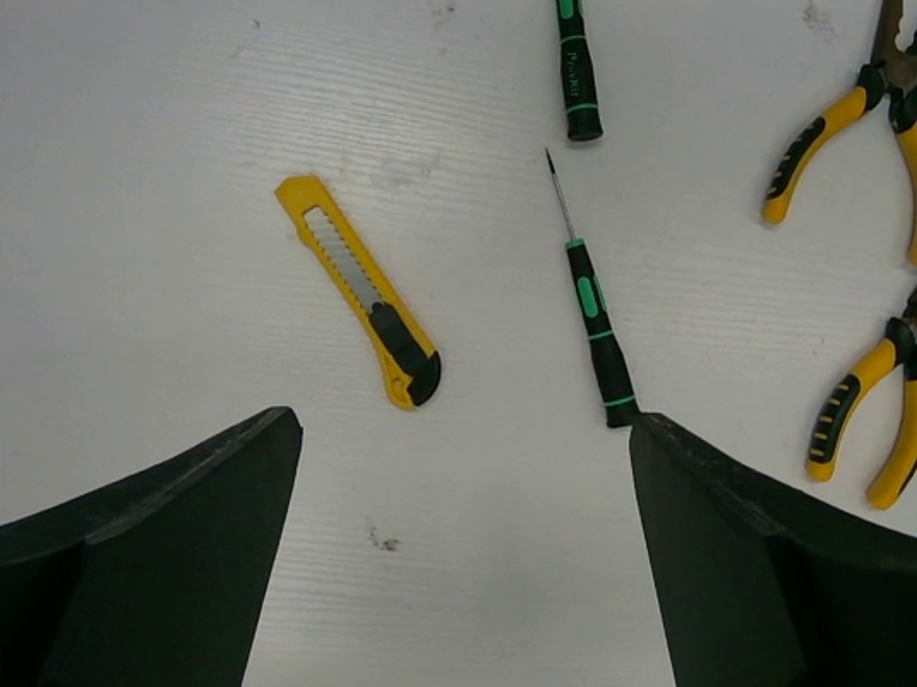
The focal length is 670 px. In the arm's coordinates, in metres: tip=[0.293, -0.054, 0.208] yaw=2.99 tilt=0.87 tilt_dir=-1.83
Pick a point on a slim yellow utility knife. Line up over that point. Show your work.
Slim yellow utility knife: at (405, 353)
Spot straight below the gripper: (433, 375)
Error right in the image ≈ -0.014 m
Error up in the image ≈ 0.011 m
Image right, in the arm's axes = (cos(yaw), sin(yaw)) = (cos(2.99), sin(2.99)) = (-0.989, 0.151)
Image up, in the arm's axes = (-sin(yaw), cos(yaw)) = (-0.151, -0.989)
Move = error right × image right + error up × image up = -0.014 × (-0.989, 0.151) + 0.011 × (-0.151, -0.989) = (0.012, -0.013) m
Target = tip + move = (0.293, -0.054) + (0.012, -0.013) = (0.305, -0.067) m
Length of the move = √(0.012² + (-0.013)²) = 0.018 m
Lined up before moving (within 0.02 m)? 0.018 < 0.02, so yes
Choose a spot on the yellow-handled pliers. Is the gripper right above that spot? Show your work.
Yellow-handled pliers: at (893, 71)
Spot straight below the gripper: (433, 375)
Error right in the image ≈ 0.237 m
Error up in the image ≈ 0.158 m
Image right, in the arm's axes = (cos(yaw), sin(yaw)) = (cos(2.99), sin(2.99)) = (-0.989, 0.151)
Image up, in the arm's axes = (-sin(yaw), cos(yaw)) = (-0.151, -0.989)
Move = error right × image right + error up × image up = 0.237 × (-0.989, 0.151) + 0.158 × (-0.151, -0.989) = (-0.258, -0.120) m
Target = tip + move = (0.293, -0.054) + (-0.258, -0.120) = (0.035, -0.174) m
Length of the move = √((-0.258)² + (-0.120)²) = 0.285 m
Lined up (within 0.02 m)? 0.285 ≥ 0.02, so no
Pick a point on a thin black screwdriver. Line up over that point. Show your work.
Thin black screwdriver: at (611, 372)
Spot straight below the gripper: (433, 375)
Error right in the image ≈ 0.088 m
Error up in the image ≈ 0.001 m
Image right, in the arm's axes = (cos(yaw), sin(yaw)) = (cos(2.99), sin(2.99)) = (-0.989, 0.151)
Image up, in the arm's axes = (-sin(yaw), cos(yaw)) = (-0.151, -0.989)
Move = error right × image right + error up × image up = 0.088 × (-0.989, 0.151) + 0.001 × (-0.151, -0.989) = (-0.087, 0.012) m
Target = tip + move = (0.293, -0.054) + (-0.087, 0.012) = (0.206, -0.042) m
Length of the move = √((-0.087)² + 0.012²) = 0.088 m
Lined up before moving (within 0.02 m)? 0.088 ≥ 0.02, so no
